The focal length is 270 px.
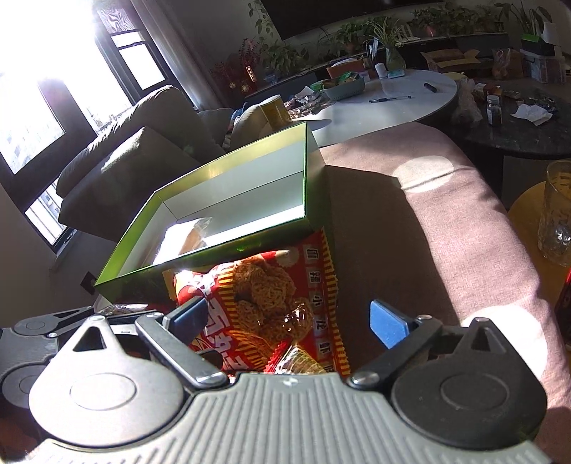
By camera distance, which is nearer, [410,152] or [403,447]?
[403,447]

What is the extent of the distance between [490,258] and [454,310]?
52 mm

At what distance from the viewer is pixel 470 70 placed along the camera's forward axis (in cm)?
137.0

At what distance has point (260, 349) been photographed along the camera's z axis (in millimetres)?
143

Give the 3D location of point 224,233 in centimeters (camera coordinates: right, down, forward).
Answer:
(-8.2, -0.4, 33.5)

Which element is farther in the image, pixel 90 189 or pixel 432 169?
pixel 90 189

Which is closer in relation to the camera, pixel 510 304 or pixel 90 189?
pixel 510 304

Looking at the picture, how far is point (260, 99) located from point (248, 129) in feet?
4.93

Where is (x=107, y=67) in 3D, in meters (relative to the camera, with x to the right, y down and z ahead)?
(-1.309, -1.232, 1.289)

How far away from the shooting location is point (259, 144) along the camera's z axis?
33.9 centimetres

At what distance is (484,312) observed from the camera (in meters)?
0.13

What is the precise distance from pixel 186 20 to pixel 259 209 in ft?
8.49

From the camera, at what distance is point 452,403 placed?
1.59 inches

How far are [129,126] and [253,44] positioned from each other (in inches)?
77.97

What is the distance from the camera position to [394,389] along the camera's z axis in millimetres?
49

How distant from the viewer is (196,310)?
11.0 cm

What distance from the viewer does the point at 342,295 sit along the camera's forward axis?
195 millimetres

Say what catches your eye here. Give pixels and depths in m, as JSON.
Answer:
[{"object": "pink cushion", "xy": [428, 221], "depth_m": 0.205}]
